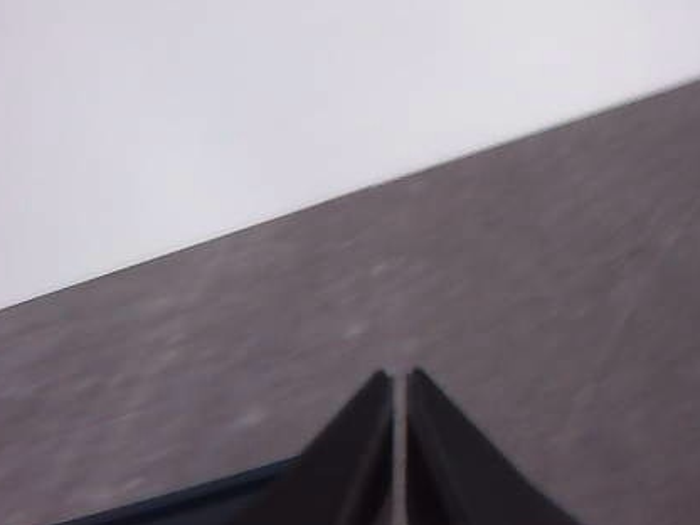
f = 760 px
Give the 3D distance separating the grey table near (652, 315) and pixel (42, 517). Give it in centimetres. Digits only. 35.1
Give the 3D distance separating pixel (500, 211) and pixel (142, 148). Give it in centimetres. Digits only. 36.3
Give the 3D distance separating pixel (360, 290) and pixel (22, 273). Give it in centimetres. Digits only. 42.9
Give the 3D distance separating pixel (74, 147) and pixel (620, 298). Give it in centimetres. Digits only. 54.5
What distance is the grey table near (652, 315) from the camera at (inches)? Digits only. 15.8
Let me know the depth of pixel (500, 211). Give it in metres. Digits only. 0.587
